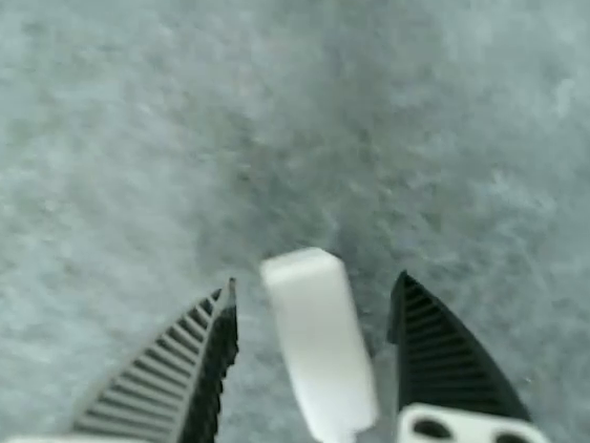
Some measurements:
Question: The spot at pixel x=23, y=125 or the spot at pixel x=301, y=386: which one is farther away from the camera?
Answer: The spot at pixel x=23, y=125.

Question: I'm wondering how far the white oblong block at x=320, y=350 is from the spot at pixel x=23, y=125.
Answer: 12.6 cm.

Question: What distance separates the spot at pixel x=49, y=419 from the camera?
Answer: 16.0 cm.

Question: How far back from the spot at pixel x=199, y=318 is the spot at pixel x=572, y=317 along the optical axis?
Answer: 4.2 cm.

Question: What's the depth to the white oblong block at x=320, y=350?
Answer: 12.9 cm.

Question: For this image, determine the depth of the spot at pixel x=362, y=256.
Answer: 15.5 cm.

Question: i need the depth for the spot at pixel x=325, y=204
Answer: 15.6 cm.

